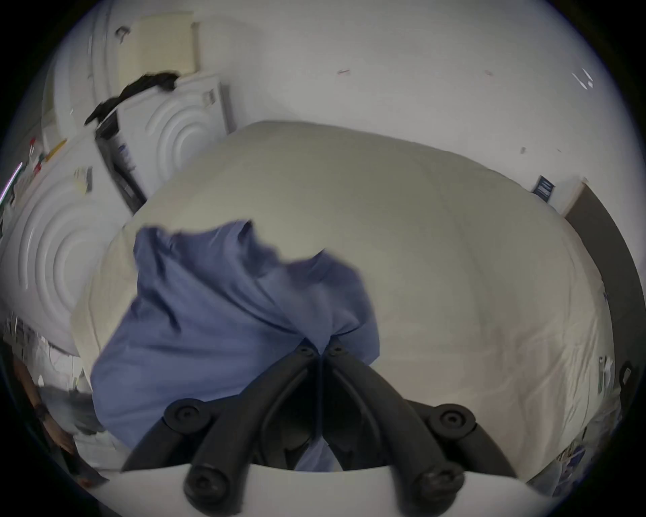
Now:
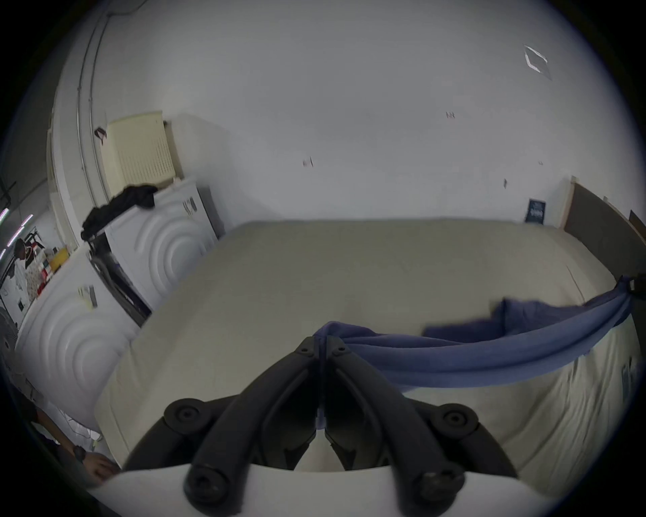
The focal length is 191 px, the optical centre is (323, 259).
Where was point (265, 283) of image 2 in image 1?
[293, 158]
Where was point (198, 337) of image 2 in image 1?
[211, 200]
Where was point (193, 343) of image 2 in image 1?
[205, 206]
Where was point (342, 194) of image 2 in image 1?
[371, 109]
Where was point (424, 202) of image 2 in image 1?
[448, 138]
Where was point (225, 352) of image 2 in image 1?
[247, 209]
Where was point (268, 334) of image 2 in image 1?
[300, 193]
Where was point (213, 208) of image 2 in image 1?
[229, 107]
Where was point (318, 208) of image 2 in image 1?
[344, 117]
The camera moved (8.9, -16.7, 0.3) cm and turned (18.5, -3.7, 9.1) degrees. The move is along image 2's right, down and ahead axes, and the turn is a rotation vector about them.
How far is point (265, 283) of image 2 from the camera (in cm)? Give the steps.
In image 1: (293, 158)
Lens distortion: too large to triangulate
Depth ≈ 53.4 cm
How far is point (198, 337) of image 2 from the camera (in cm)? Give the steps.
In image 1: (211, 200)
Lens distortion: too large to triangulate
Depth ≈ 39.2 cm
